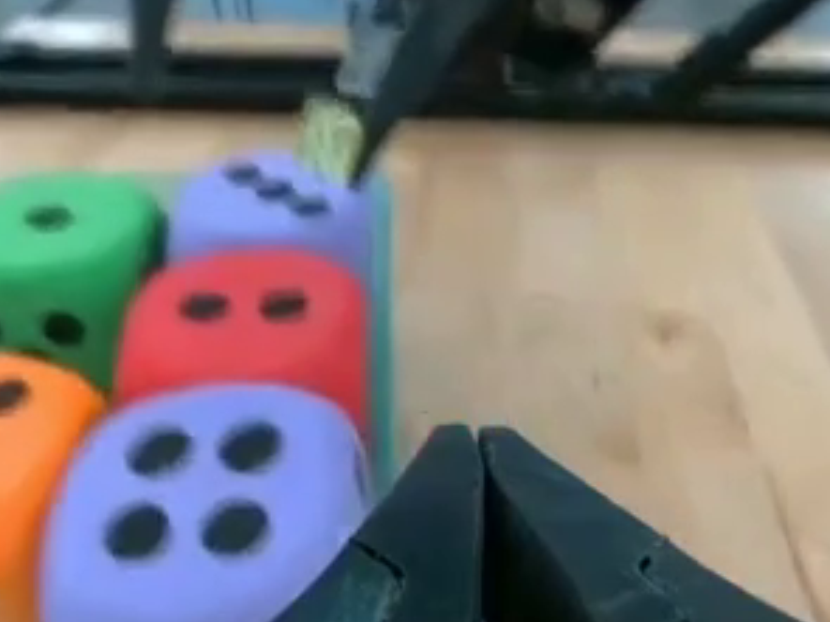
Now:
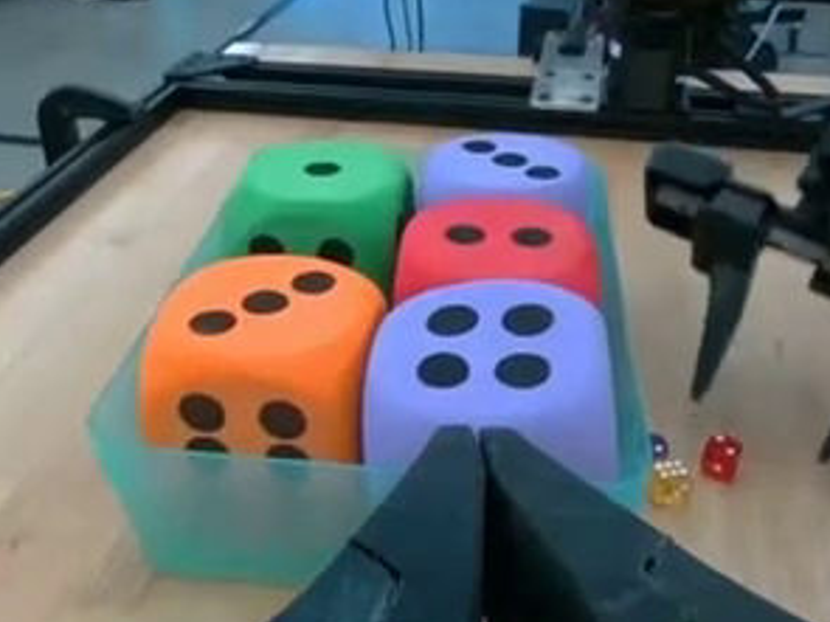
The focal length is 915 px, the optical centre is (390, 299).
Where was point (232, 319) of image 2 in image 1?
out of view
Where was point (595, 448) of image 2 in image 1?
out of view
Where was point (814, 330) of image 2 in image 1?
[637, 350]
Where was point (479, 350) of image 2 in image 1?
[185, 498]
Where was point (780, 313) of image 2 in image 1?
[602, 332]
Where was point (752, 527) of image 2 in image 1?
out of view
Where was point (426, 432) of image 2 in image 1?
out of view
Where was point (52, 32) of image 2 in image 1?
out of view
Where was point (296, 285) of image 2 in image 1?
out of view
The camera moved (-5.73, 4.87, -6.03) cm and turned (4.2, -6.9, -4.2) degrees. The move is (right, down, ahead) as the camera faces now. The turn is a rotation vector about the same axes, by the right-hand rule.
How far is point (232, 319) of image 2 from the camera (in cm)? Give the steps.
In image 1: out of view, so can't triangulate
Depth ≈ 32.5 cm
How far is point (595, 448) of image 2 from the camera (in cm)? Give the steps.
In image 1: out of view, so can't triangulate
Depth ≈ 27.5 cm
